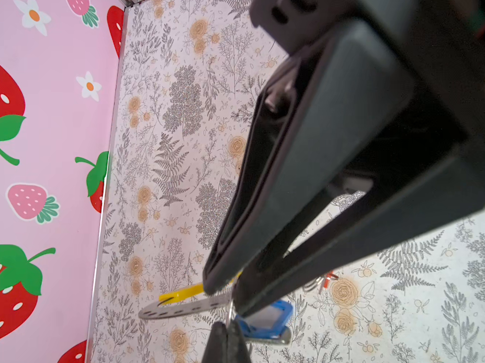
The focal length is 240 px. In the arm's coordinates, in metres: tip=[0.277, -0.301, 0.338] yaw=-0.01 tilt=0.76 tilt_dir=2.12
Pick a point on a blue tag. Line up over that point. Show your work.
Blue tag: at (268, 318)
Going straight down, the gripper lands at: (320, 259)
Offset right in the image ≈ 0.007 m, ignoring height (the point only appears left of the landing spot because of the viewpoint)
Offset up in the image ≈ -0.002 m
Image right, in the arm's axes = (cos(yaw), sin(yaw)) = (cos(-0.01), sin(-0.01)) = (1.000, -0.010)
Image up, in the arm's axes = (-sin(yaw), cos(yaw)) = (0.010, 1.000)
Move = offset right · image right + offset up · image up = 0.007 · (1.000, -0.010) + (-0.002) · (0.010, 1.000) = (0.007, -0.002) m
New position = tip + move = (0.277, -0.301) + (0.007, -0.002) = (0.284, -0.303) m
Distance to move = √(0.007² + (-0.002)²) = 0.007 m
Lined up before the move (within 0.02 m)? 0.007 < 0.02, so yes
